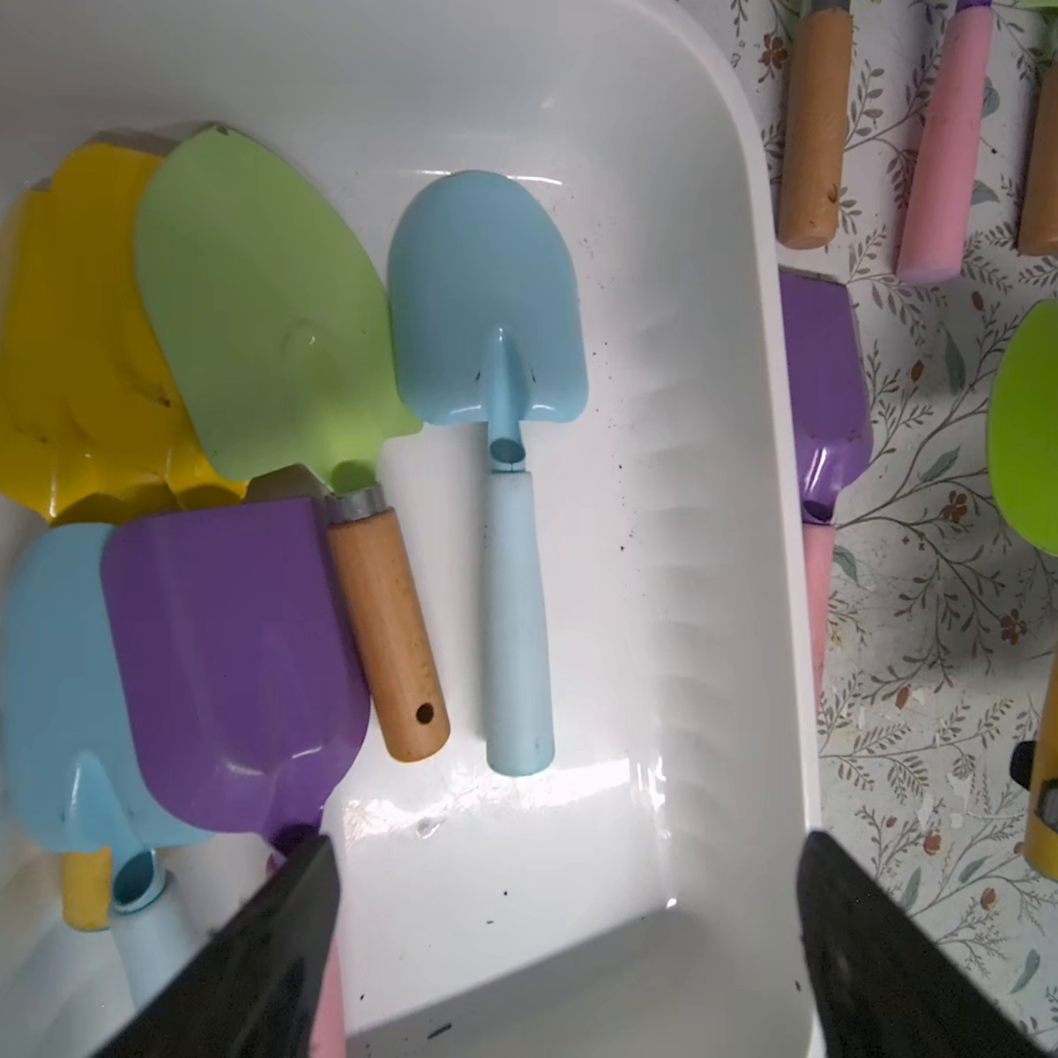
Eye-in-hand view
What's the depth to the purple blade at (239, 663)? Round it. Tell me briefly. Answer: 16 cm, roughly.
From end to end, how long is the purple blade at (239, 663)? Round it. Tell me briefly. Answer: close to 9 cm
